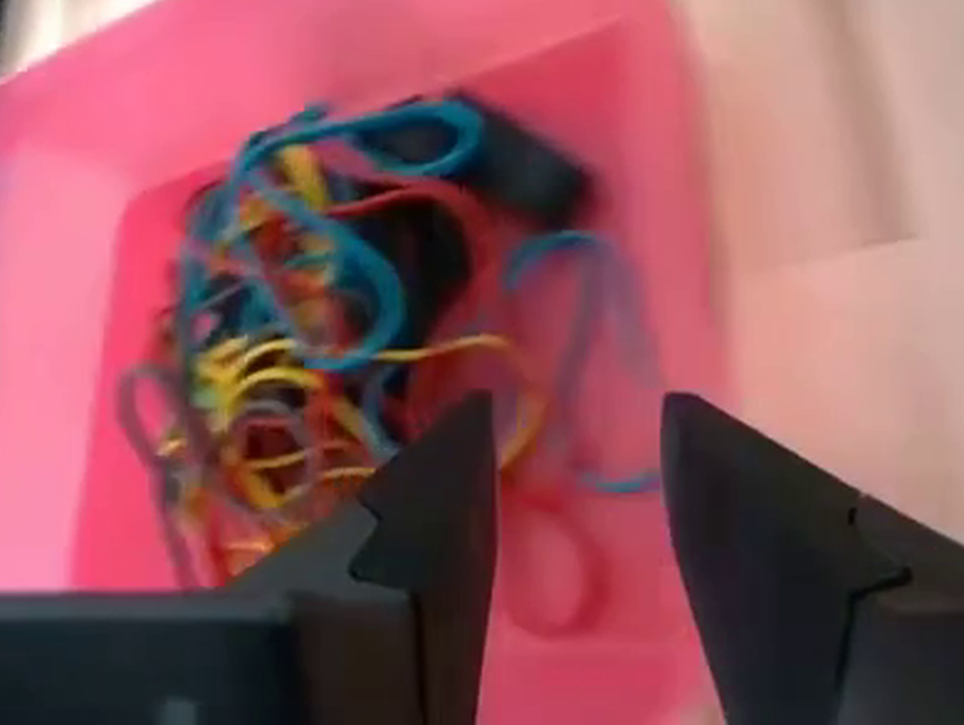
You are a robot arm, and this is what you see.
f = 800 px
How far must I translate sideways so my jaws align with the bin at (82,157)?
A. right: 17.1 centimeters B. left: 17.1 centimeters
B. left: 17.1 centimeters
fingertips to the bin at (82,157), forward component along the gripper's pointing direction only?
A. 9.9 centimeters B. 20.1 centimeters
B. 20.1 centimeters
